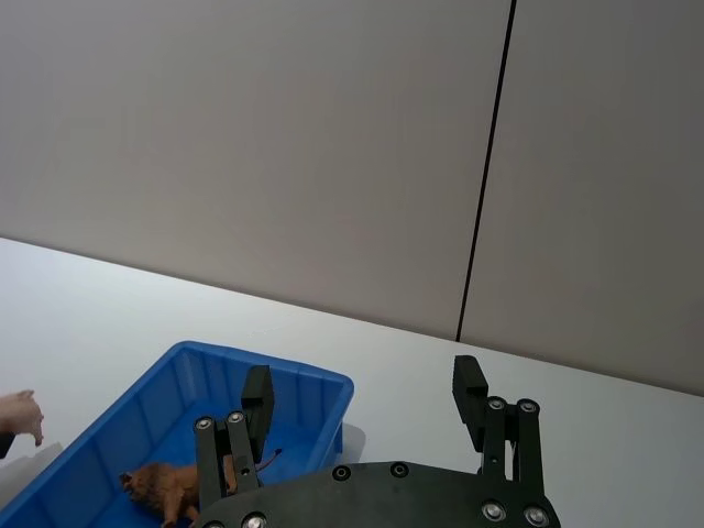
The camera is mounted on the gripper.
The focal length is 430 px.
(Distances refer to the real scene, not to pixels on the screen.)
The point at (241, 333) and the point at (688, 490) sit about 46 cm from each other.
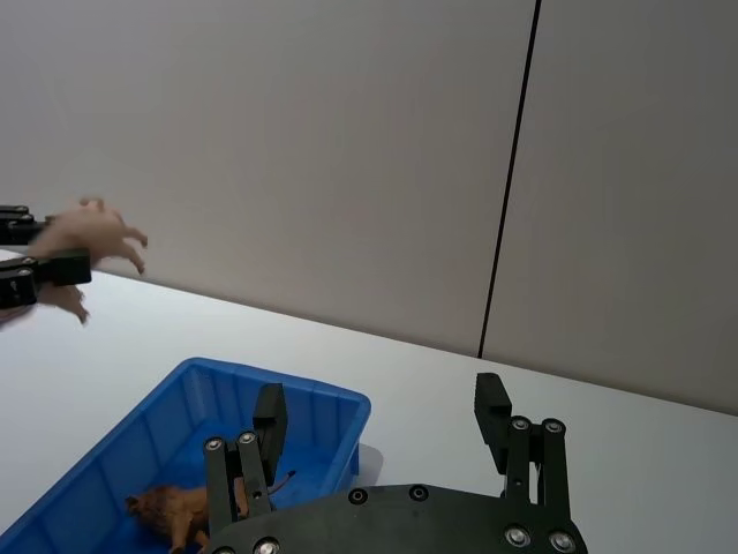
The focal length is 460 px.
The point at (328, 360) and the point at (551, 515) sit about 42 cm from each other.
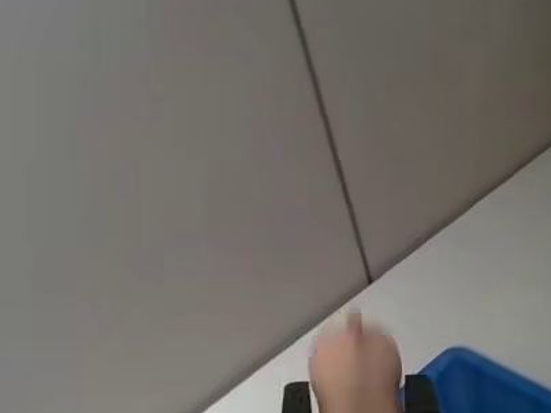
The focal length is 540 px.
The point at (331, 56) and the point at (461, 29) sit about 18 cm from each other.
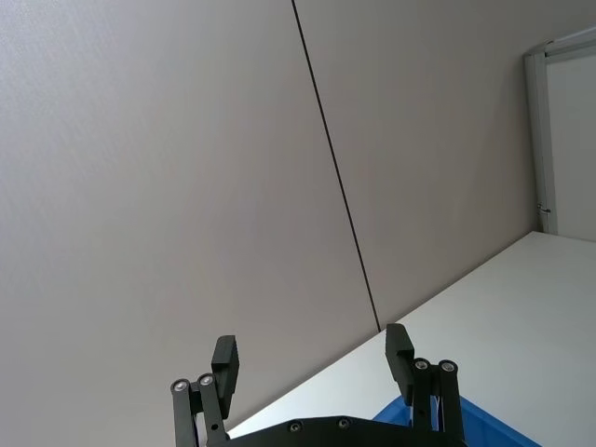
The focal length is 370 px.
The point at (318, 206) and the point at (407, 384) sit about 38 cm from each other.
